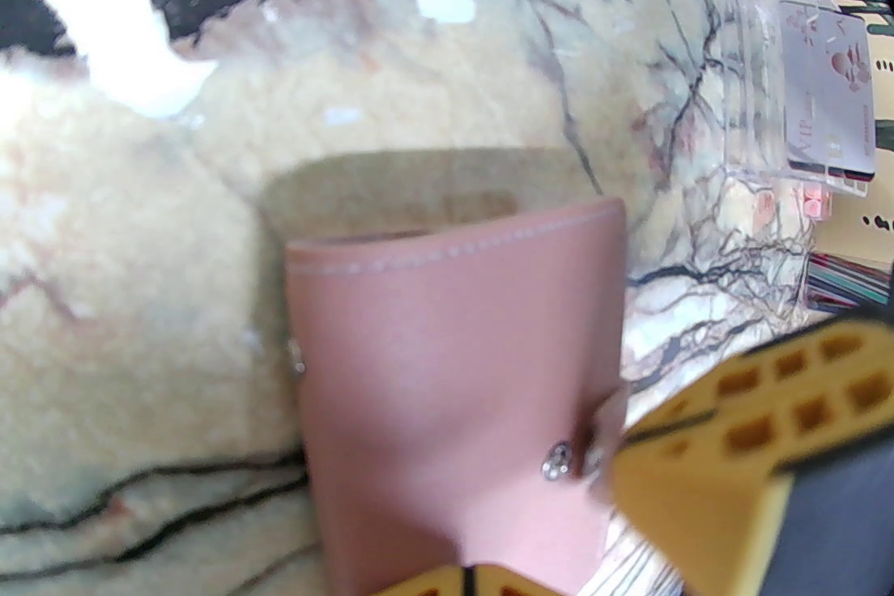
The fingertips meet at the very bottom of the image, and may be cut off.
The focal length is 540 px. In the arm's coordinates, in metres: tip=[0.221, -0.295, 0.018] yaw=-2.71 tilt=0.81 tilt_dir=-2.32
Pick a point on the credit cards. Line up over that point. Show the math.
Credit cards: at (831, 106)
Spot straight below the gripper: (395, 538)
Offset right in the picture ≈ 0.228 m
Offset up in the picture ≈ 0.129 m
Picture right, in the arm's axes = (cos(yaw), sin(yaw)) = (cos(-2.71), sin(-2.71)) = (-0.908, -0.418)
Picture up, in the arm's axes = (-sin(yaw), cos(yaw)) = (0.418, -0.908)
Move = offset right × picture right + offset up × picture up = 0.228 × (-0.908, -0.418) + 0.129 × (0.418, -0.908) = (-0.153, -0.212) m
New position = tip + move = (0.221, -0.295) + (-0.153, -0.212) = (0.068, -0.507) m
Distance to move = √((-0.153)² + (-0.212)²) = 0.261 m
Lined up to begin with (within 0.02 m)? 0.261 ≥ 0.02, so no
